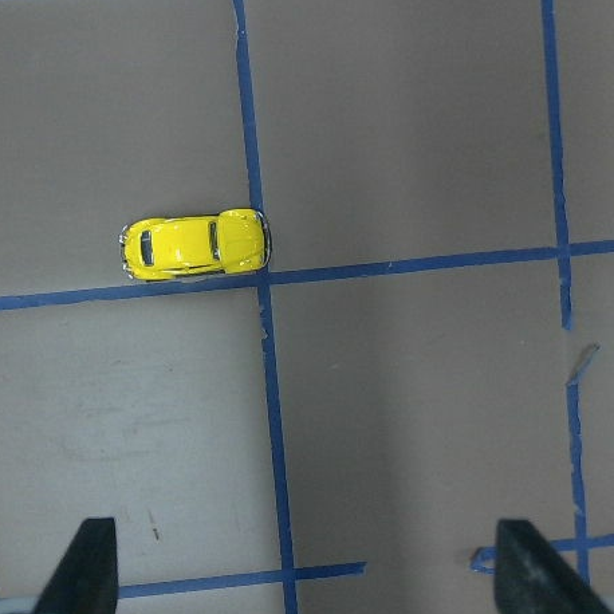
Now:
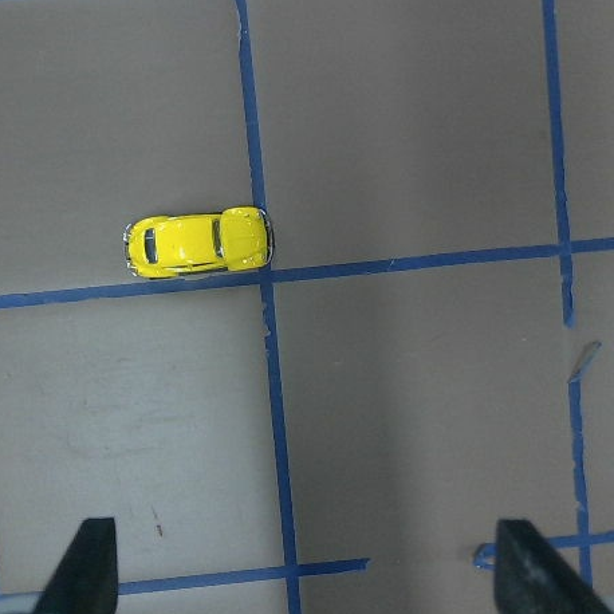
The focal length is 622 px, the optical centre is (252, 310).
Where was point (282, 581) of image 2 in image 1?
[279, 585]
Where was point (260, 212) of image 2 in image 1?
[257, 214]
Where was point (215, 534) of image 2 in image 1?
[211, 537]
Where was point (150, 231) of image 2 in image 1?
[146, 233]
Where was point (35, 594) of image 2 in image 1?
[33, 596]
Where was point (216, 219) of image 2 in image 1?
[213, 221]
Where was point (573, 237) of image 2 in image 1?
[571, 240]
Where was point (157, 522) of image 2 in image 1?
[153, 525]
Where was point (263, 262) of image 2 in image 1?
[260, 264]
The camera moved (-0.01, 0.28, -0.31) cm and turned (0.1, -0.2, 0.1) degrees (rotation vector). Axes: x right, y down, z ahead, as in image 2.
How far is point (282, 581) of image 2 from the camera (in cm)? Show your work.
In image 1: (279, 585)
Lens distortion: small
Without the rotation = (279, 585) rotated by (-0.1, 0.2, -0.1) degrees = (282, 586)
Disparity in y = 586 - 581 = 5 px, too small to triangulate
Estimated depth ≈ 50.6 cm
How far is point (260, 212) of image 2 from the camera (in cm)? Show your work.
In image 1: (257, 214)
Lens distortion: small
Without the rotation = (257, 214) rotated by (-0.1, 0.2, -0.1) degrees = (259, 215)
Disparity in y = 215 - 212 = 3 px, too small to triangulate
Estimated depth ≈ 48.1 cm
